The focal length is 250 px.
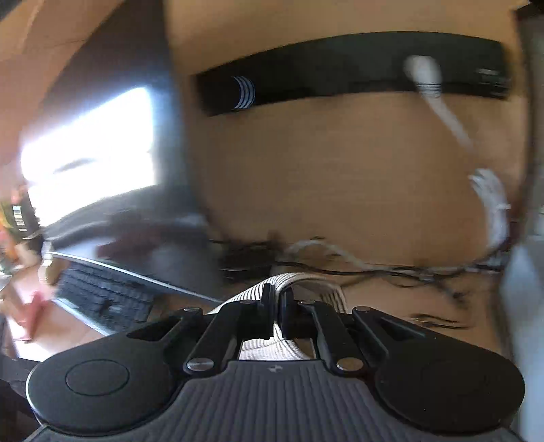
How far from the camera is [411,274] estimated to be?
1.145 ft

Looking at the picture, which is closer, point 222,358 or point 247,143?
point 222,358

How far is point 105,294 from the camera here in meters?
0.43

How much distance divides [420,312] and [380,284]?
81 millimetres

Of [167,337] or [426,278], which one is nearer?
[167,337]

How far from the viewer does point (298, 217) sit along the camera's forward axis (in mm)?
406

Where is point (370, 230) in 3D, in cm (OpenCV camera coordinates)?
(13.7, 0.2, 36.3)

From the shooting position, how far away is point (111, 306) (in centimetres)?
40.5

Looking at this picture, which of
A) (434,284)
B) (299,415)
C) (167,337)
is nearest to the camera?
(299,415)

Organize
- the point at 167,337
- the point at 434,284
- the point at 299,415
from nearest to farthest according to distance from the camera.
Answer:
the point at 299,415 < the point at 167,337 < the point at 434,284

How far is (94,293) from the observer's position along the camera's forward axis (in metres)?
0.44

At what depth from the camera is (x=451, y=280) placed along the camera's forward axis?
30.8 cm

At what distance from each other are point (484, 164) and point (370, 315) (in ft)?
0.89

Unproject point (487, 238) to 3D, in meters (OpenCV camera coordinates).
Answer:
(0.284, 0.012, 0.256)

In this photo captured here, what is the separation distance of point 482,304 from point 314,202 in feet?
1.01

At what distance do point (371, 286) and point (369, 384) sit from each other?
0.35 metres

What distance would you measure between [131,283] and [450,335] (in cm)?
55.2

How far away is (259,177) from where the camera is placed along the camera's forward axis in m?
0.39

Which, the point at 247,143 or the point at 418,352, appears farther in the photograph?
the point at 247,143

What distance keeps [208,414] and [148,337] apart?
0.04 meters

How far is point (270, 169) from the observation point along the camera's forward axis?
0.38 metres

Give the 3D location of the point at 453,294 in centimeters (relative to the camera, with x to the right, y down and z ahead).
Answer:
(25.7, 9.6, 30.0)

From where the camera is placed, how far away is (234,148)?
0.38 metres
